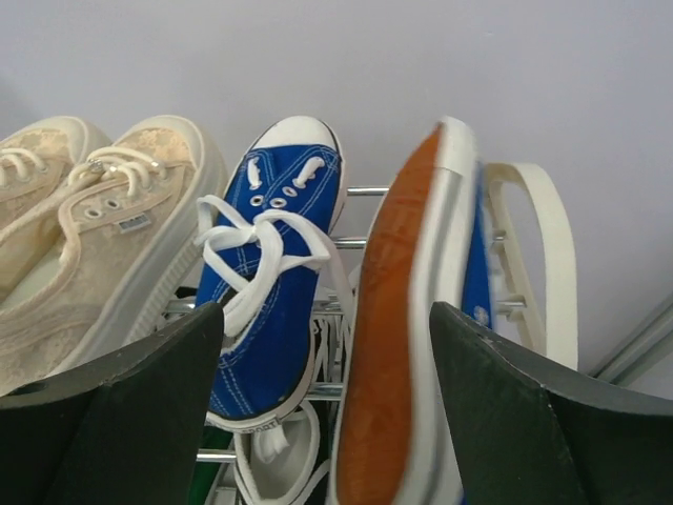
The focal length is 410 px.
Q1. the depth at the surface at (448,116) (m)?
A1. 0.39

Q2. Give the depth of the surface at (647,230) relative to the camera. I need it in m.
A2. 0.40

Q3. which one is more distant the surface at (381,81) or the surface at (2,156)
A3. surface at (381,81)

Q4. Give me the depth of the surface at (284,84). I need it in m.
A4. 0.44

